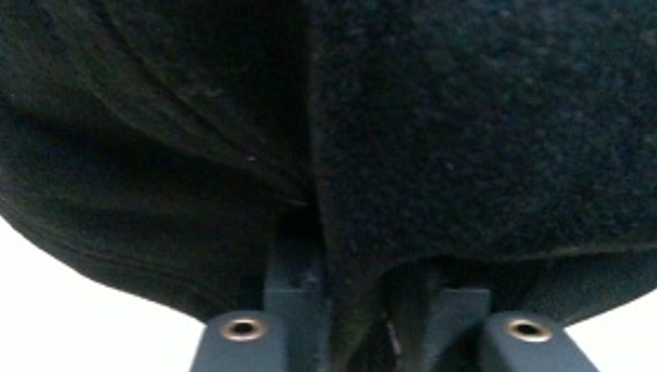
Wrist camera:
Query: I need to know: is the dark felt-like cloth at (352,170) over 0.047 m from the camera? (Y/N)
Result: Y
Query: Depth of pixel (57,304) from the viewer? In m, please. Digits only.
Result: 0.275
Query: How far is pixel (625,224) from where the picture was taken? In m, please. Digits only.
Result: 0.092
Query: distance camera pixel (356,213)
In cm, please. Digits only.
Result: 7.4
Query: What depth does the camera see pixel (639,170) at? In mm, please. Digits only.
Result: 88
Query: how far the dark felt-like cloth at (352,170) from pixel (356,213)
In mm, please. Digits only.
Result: 7
